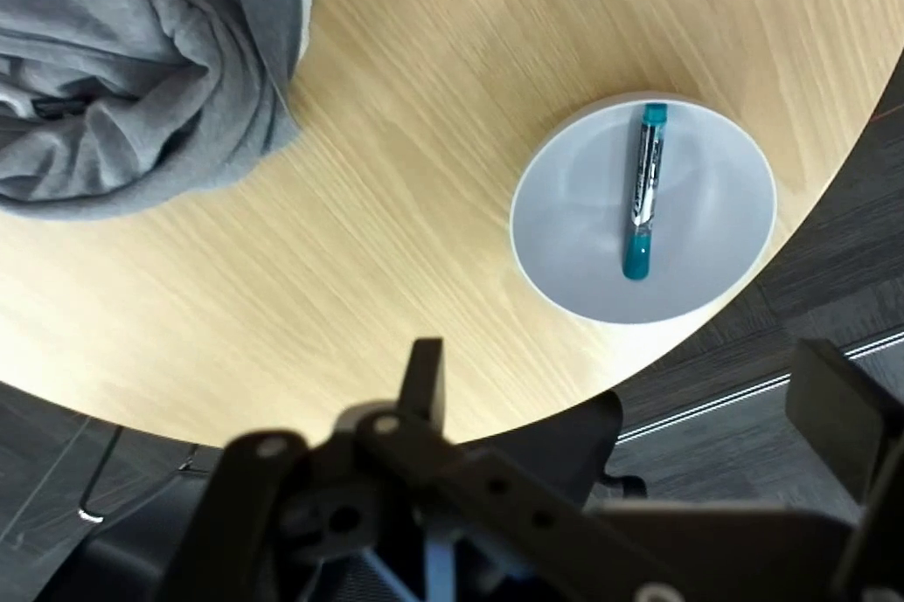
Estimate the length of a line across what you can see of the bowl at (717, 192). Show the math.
Actual span ≈ 16.5 cm
Edges: (590, 319), (698, 104)
Span in pixels = sqrt((698 - 590)^2 + (319 - 104)^2) = 241 px
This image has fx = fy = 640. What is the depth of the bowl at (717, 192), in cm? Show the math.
Distance from the camera = focal length * actual span / span in pixels = 640 * 16.5 / 241 = 43.8 cm
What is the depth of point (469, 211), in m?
0.488
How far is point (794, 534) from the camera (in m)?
0.091
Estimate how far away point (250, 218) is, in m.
0.500
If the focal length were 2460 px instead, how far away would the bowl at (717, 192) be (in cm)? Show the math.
Distance from the camera = focal length * actual span / span in pixels = 2460 * 16.5 / 241 = 168.4 cm
